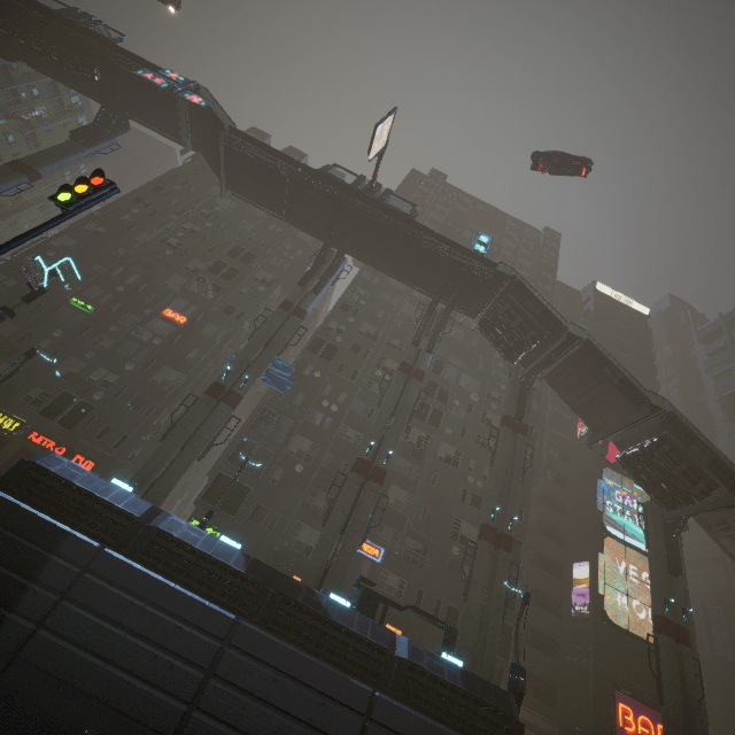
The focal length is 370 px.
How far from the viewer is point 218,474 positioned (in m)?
26.2

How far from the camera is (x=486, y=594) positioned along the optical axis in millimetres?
21469

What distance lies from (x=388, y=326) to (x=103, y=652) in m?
33.3

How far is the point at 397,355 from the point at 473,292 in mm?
11037

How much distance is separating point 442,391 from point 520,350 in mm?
11218

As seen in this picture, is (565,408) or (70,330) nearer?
(70,330)

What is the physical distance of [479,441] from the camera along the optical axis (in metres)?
35.7

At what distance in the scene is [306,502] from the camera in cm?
2906

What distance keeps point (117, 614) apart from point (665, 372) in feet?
299

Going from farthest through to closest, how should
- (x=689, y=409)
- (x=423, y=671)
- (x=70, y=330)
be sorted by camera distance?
1. (x=689, y=409)
2. (x=70, y=330)
3. (x=423, y=671)

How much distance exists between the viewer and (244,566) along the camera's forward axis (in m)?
15.9

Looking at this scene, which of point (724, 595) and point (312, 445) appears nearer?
point (312, 445)

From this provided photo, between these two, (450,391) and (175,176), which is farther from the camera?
(175,176)

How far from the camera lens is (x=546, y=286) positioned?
5106cm

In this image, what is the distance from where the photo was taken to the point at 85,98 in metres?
59.4

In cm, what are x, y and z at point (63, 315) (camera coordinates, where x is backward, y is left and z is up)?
(-2961, 2447, 421)

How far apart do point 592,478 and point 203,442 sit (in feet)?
115

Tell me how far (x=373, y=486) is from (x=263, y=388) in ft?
87.7

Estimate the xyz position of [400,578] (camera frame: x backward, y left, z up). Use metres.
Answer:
(-27.11, -2.41, -15.55)

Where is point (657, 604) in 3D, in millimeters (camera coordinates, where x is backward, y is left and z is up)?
(-24250, -19135, -15649)

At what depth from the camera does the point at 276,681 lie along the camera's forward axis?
1359 cm

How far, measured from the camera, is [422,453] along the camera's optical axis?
33.0 meters

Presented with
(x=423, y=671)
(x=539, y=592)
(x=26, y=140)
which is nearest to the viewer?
(x=423, y=671)
